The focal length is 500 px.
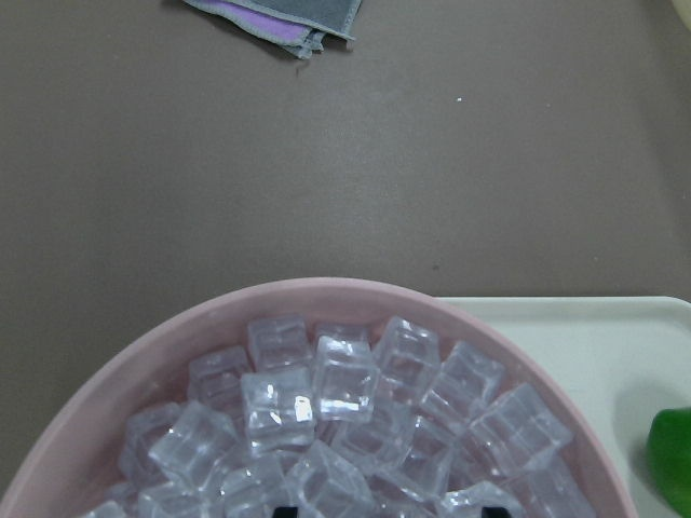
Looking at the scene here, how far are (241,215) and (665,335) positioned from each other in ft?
0.83

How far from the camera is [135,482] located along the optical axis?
0.18 meters

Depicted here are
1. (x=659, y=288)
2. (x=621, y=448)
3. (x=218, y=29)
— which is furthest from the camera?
(x=218, y=29)

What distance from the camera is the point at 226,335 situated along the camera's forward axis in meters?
0.19

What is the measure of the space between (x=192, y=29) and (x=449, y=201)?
20.6 cm

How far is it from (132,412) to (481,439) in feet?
0.42

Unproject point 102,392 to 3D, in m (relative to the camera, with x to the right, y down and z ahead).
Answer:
(-0.080, 0.044, 0.163)

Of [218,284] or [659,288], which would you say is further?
[659,288]

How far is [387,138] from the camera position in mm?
319

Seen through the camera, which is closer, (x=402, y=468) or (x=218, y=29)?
(x=402, y=468)

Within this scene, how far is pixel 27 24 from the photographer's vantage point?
0.32m

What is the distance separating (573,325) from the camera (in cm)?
28.3

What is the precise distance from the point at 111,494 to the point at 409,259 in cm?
18.5

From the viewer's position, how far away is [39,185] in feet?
0.94

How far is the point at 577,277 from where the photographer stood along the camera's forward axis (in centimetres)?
29.7

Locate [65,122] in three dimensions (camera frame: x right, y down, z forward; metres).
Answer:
(-0.170, -0.082, 0.301)

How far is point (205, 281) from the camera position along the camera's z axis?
0.28 metres

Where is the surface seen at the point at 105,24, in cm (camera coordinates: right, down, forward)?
(-16.0, -15.4, 32.9)

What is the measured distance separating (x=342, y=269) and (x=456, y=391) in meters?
0.12

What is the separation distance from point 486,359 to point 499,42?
0.27 m

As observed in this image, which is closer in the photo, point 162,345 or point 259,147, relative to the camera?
point 162,345

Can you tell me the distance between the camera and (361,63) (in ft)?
1.11

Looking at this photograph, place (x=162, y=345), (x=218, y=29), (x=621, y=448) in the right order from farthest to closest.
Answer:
(x=218, y=29), (x=621, y=448), (x=162, y=345)
